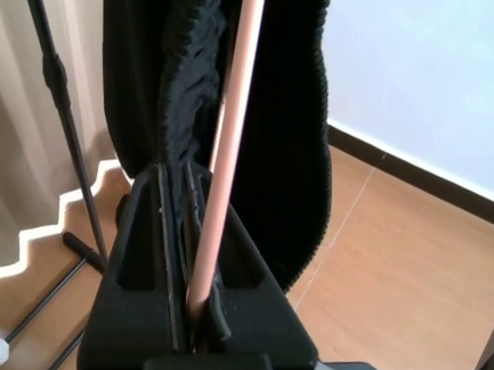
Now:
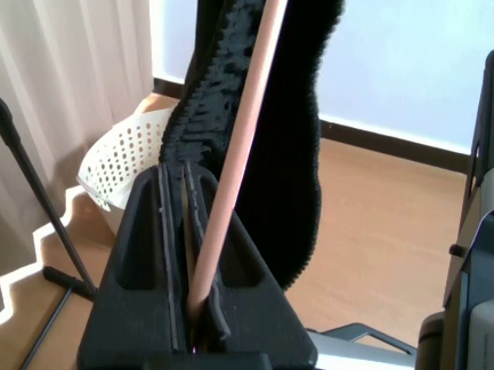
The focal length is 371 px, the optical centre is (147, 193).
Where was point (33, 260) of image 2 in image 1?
[55, 222]
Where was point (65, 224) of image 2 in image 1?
[93, 194]
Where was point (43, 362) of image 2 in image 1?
[46, 321]
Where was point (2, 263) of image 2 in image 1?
[26, 218]
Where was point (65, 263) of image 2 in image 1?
[86, 232]
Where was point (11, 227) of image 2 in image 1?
[41, 187]
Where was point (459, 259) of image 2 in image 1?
out of view
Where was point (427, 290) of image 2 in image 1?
[446, 347]
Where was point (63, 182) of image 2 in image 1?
[99, 153]
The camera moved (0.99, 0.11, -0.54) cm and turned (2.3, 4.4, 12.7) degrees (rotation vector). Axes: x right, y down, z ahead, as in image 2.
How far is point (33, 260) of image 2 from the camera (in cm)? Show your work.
Match in image 1: (55, 222)
Lens distortion: small
Without the rotation = (55, 222) rotated by (-2.3, -4.4, -12.7) degrees = (34, 261)
Shift in x = 34 - 33 = 1 px, too small to triangulate
Depth ≈ 129.9 cm
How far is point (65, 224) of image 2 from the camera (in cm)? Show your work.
Match in image 1: (93, 194)
Lens distortion: small
Without the rotation = (93, 194) rotated by (-2.3, -4.4, -12.7) degrees = (67, 224)
Shift in x = 67 - 65 = 2 px, too small to triangulate
Depth ≈ 141.4 cm
